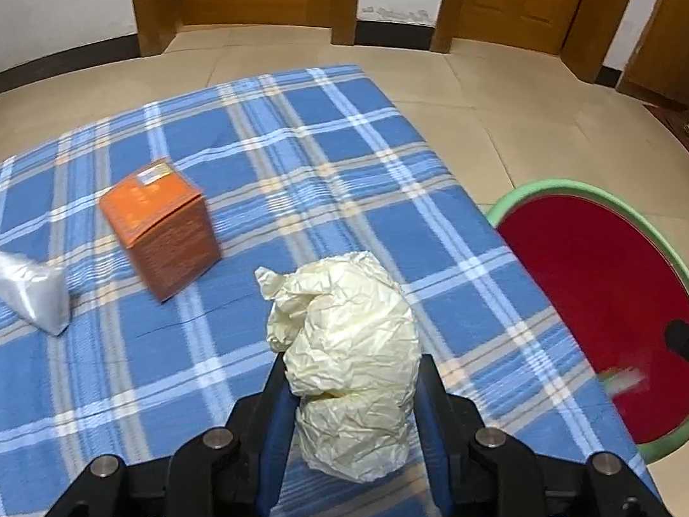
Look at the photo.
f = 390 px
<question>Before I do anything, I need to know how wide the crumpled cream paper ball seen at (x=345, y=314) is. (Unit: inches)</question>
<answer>1.4 in wide.</answer>
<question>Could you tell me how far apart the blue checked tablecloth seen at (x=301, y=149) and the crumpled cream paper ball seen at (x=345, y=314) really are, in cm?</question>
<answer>About 19.1 cm.</answer>
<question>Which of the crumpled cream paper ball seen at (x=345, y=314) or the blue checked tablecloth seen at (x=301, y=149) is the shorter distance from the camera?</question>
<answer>That would be the crumpled cream paper ball.</answer>
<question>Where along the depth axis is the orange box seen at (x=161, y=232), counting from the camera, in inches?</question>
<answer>About 6.3 in from the camera.</answer>
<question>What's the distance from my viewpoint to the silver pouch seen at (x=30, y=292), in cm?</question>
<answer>Estimated at 15.1 cm.</answer>
